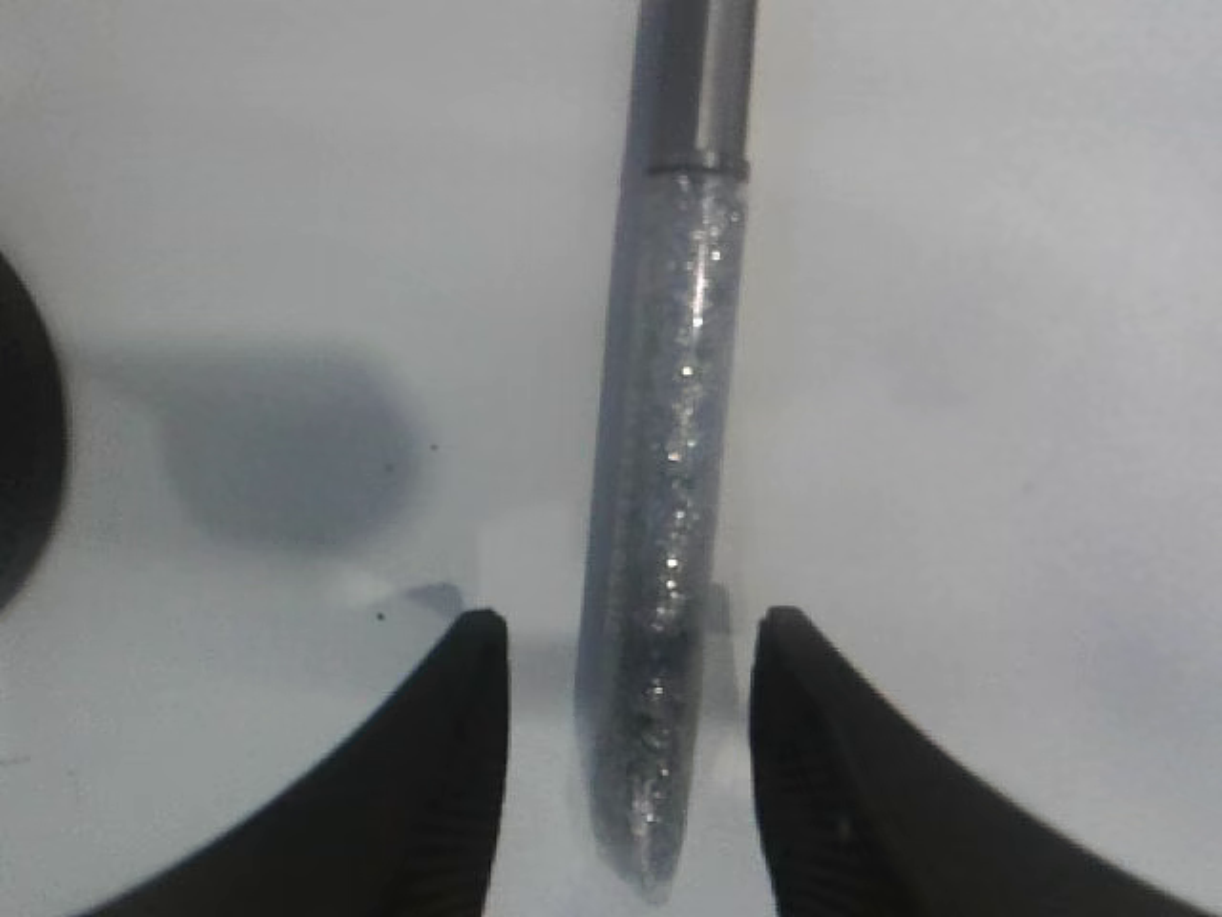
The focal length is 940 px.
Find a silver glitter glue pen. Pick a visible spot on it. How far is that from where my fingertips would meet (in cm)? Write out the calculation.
Where the fingertips would meet: pixel (629, 673), depth ≈ 12.0 cm
Silver glitter glue pen: pixel (669, 497), depth ≈ 13.0 cm
Ahead = object depth - fingertip depth = 13.0 - 12.0 = 1.0 cm
Right of the fingertips ≈ 0.6 cm
Down from the fingertips ≈ -2.2 cm
Total distance = √(ahead² + right² + down²) = √(1.0² + 0.6² + (-2.2)²) = 2.5 cm
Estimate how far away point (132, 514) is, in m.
0.143
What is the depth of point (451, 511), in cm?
13.9
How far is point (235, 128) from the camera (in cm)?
13.9
